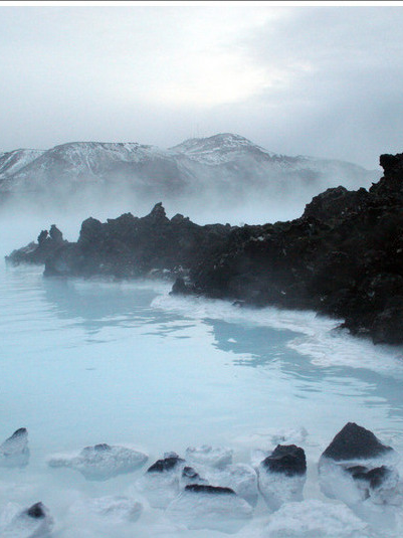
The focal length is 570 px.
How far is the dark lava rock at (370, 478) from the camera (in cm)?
463.3
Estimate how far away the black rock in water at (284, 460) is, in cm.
489.8
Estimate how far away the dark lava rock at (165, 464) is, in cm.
496.1
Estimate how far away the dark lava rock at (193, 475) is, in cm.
473.8
